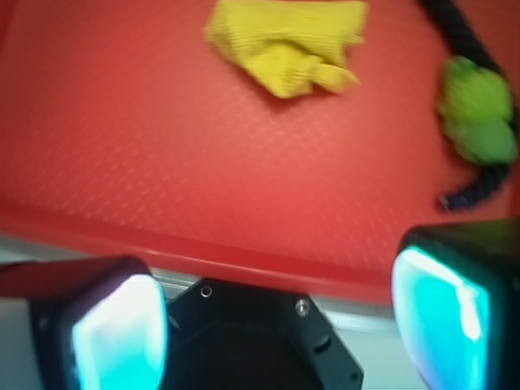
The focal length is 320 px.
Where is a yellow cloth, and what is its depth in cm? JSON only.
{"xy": [290, 45], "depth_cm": 21.4}
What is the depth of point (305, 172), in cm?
22.1
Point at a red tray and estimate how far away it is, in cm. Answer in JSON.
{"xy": [133, 143], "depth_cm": 21.1}
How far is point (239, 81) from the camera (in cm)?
22.2
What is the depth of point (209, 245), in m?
0.207
